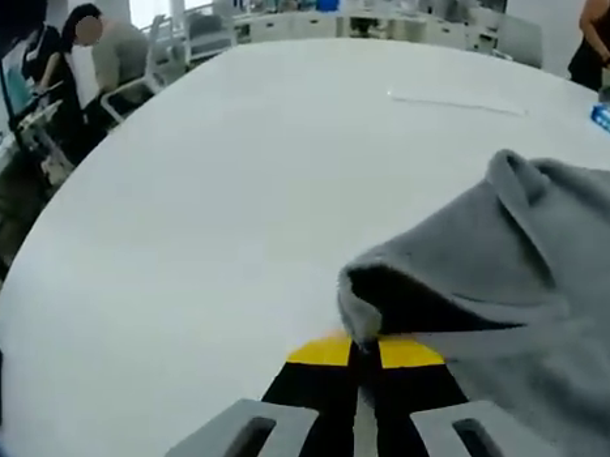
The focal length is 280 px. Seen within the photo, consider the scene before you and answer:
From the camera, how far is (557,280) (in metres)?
0.120

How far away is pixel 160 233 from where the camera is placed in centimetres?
19.5

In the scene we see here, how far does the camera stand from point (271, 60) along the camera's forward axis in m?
0.541

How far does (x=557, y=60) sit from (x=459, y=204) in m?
2.572

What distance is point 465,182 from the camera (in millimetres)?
202

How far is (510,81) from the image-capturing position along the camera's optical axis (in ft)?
1.484

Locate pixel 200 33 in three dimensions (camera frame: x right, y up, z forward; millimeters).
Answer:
(-962, 1571, 1762)

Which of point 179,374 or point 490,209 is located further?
point 490,209

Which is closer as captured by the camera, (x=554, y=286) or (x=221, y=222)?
(x=554, y=286)

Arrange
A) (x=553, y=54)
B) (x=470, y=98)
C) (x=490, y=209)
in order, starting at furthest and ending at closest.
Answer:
(x=553, y=54)
(x=470, y=98)
(x=490, y=209)

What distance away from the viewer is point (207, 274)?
0.542 ft

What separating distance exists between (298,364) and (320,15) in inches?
98.90

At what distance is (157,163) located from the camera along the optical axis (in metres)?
0.269

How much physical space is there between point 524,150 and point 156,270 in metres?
0.379

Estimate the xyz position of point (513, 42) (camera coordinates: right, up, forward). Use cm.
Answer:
(151.3, 146.6, 130.1)

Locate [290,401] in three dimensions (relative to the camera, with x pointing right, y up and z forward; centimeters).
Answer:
(-0.6, -5.0, 6.9)

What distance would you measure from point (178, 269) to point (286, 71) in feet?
1.425

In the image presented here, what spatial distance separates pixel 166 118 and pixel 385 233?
371 millimetres

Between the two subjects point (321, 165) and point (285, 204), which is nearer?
point (285, 204)

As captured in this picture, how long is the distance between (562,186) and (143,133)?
52.3cm

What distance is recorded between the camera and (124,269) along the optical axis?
17.4 centimetres

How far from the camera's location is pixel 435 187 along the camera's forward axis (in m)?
0.201

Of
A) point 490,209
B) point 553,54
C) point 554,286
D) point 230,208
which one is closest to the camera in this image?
point 554,286
